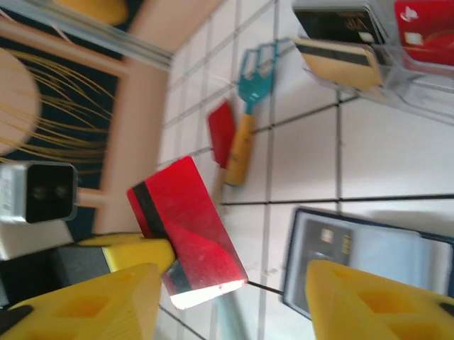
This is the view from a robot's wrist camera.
Q1. In the OpenGL convention, where the camera looks down the negative z axis, which object has the more negative z value, the grey credit card at (322, 244) or the red card at (188, 227)? Return JSON.
A1. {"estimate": "the grey credit card"}

Q2. A bar sliding in from the right side of the image would reach which one last, the grey credit card at (322, 244) or the red card at (188, 227)? Return JSON.
A2. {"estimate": "the red card"}

Q3. Sweeping your eyes across the image from left to right, which do you reach first, the grey credit card at (322, 244) or the red shovel? Return JSON.
A3. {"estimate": "the red shovel"}

Q4. After rotating the image 180 degrees, would the red card at (188, 227) be shown higher than the teal rake? Return JSON.
A4. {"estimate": "yes"}

